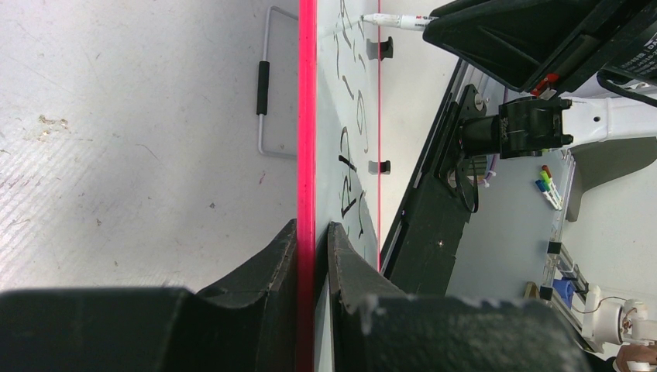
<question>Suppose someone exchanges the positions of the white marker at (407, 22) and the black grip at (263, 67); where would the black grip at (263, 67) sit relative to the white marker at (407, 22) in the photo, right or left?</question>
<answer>Right.</answer>
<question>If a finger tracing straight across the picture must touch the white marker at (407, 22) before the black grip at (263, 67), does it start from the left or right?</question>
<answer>Right.</answer>
